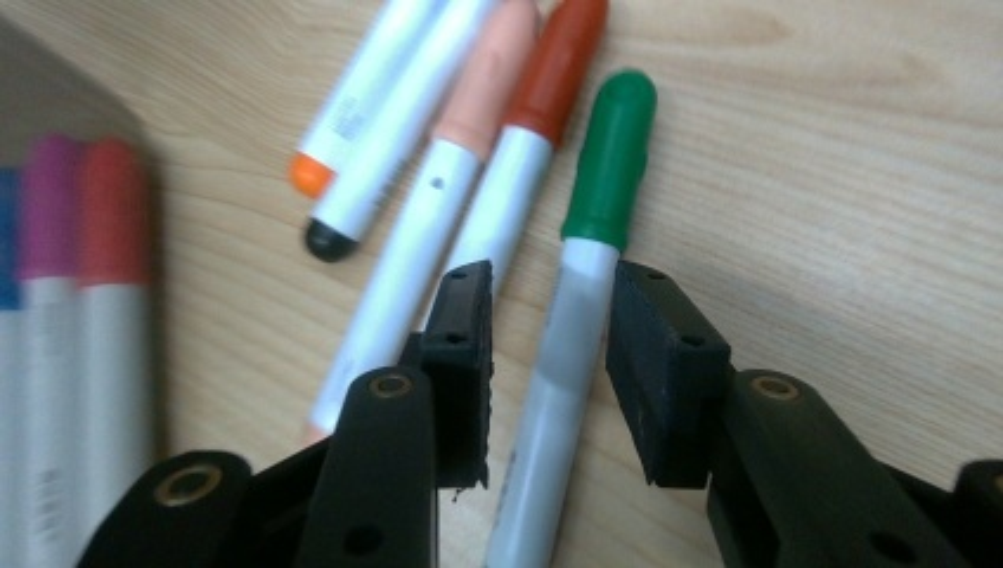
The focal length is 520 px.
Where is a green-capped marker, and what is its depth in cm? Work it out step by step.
Pixel: (604, 166)
Opposite edges: (583, 150), (645, 165)
Span in pixels = √((645 - 583)² + (165 - 150)²) = 64 px
Physical span ≈ 1.6 cm
Depth = focal length × physical span / span in pixels = 520 × 1.6 / 64 = 13.0 cm
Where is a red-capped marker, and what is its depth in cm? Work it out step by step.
Pixel: (557, 72)
Opposite edges: (501, 129), (554, 150)
Span in pixels = √((554 - 501)² + (150 - 129)²) = 57 px
Physical span ≈ 1.5 cm
Depth = focal length × physical span / span in pixels = 520 × 1.5 / 57 = 13.7 cm
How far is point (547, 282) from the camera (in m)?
0.140
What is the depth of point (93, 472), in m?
0.137
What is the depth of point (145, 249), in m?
0.156
